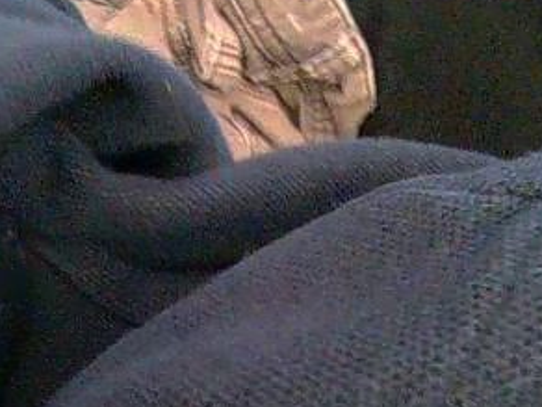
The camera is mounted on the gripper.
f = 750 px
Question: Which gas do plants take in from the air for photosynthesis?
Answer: Carbon dioxide

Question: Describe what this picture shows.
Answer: A close view of rumpled dark fabric with a textured weave in front, a wrinkled tan cloth item behind it, and a dark area at the upper right.

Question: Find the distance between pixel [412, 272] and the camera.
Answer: 2.6in.

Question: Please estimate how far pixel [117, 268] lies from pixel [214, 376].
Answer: 1.8in.

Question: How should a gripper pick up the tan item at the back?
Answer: Pinch a raised fold and lift gently.

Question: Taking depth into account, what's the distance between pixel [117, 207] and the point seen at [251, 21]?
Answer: 7.7in.

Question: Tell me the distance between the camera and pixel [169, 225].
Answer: 4.0in.

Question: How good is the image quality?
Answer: It is grainy and rather soft, with little fine detail.

